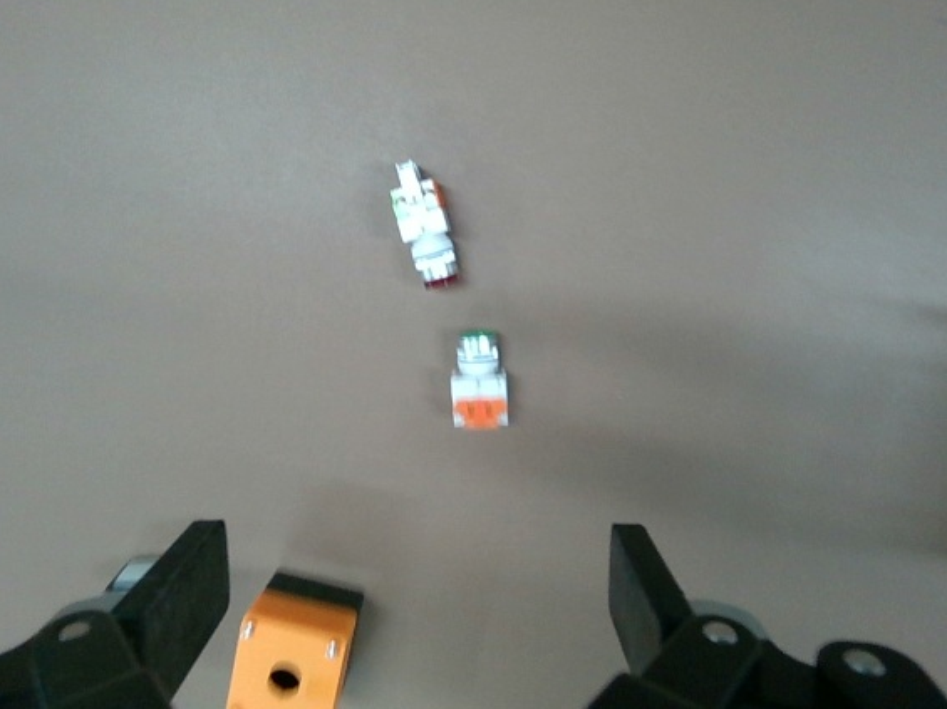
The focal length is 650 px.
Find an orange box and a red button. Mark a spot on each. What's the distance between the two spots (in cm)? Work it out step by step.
Orange box: pixel (292, 654), depth: about 42.6 cm
Red button: pixel (426, 222), depth: about 42.0 cm
Offset in the image plane: about 29.8 cm
Depth offset = 42.6 - 42.0 = 0.6 cm
Distance = sqrt(offset in the image plane^2 + depth offset^2) = sqrt(29.8^2 + 0.6^2) = 29.8 cm
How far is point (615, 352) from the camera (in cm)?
45.5
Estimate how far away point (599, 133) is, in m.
0.439
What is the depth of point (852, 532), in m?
0.459
